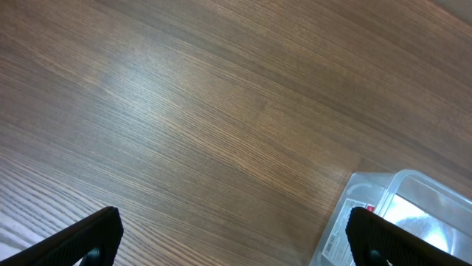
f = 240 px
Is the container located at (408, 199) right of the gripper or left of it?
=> I'm going with right.
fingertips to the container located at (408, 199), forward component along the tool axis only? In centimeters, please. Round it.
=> 21 centimeters.
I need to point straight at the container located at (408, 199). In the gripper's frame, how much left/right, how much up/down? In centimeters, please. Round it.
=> Move the gripper 26 centimeters to the right and 17 centimeters down.
